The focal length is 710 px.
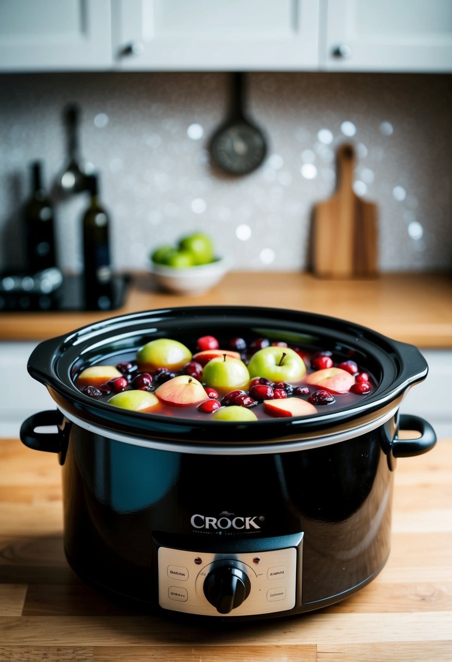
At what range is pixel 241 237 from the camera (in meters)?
2.51

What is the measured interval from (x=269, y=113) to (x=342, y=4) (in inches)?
20.4

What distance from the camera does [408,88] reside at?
240 centimetres

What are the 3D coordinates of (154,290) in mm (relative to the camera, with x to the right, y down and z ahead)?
(-229, -127, 2254)

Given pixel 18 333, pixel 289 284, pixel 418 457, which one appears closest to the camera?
pixel 418 457

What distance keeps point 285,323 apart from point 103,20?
128 centimetres

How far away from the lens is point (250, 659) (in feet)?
2.22

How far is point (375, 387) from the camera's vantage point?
832 millimetres

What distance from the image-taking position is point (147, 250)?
2.51 m

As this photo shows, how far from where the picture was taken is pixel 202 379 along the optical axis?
34.8 inches

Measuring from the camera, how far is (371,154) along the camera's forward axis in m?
2.45

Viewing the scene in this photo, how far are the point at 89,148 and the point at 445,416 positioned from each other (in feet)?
4.76

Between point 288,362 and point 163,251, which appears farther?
point 163,251

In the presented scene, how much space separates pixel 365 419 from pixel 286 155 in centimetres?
191

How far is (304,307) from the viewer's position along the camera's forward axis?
2082 mm

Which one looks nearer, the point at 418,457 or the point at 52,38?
the point at 418,457

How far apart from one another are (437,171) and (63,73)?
132 cm

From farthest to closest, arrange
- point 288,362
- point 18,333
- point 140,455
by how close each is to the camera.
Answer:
point 18,333 → point 288,362 → point 140,455

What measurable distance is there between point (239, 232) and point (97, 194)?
56cm

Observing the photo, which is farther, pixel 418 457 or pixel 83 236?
pixel 83 236

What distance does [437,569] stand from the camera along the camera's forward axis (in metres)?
0.82

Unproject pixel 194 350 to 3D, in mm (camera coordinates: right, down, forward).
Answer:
(-44, 28, 1011)

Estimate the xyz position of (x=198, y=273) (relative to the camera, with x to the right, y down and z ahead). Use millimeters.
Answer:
(-83, -172, 2105)
